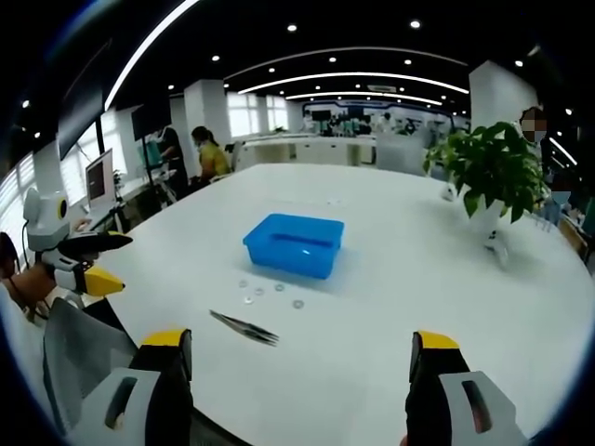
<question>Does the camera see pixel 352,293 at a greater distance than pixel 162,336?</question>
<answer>Yep.</answer>
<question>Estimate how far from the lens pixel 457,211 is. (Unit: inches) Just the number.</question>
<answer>20.7</answer>
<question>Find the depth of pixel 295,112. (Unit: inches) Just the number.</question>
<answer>195.5</answer>
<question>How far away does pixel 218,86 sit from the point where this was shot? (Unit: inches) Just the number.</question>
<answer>115.8</answer>
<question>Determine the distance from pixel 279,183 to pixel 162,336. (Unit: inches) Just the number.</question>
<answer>31.3</answer>
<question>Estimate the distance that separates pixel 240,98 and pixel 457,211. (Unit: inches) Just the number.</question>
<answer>221.2</answer>
